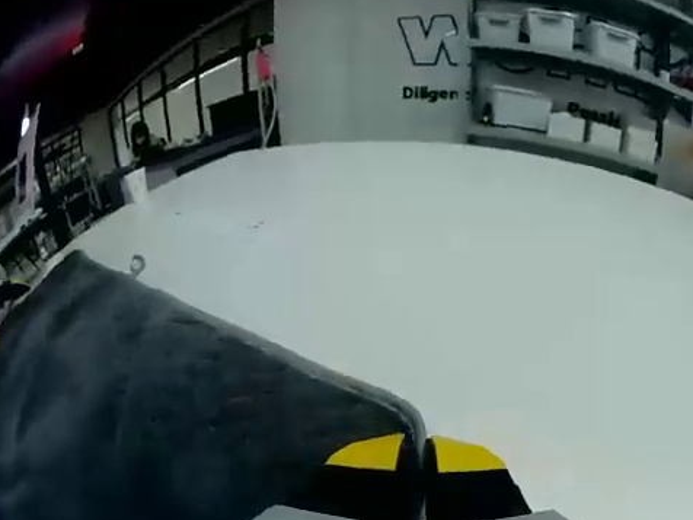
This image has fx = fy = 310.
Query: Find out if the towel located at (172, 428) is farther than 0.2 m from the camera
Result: no
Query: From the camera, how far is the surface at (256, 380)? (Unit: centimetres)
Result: 14.3 cm
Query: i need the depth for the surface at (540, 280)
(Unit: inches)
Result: 7.8 in
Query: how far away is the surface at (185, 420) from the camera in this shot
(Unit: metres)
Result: 0.121 m
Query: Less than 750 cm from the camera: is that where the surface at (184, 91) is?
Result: yes
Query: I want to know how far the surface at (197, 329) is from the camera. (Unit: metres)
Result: 0.195 m
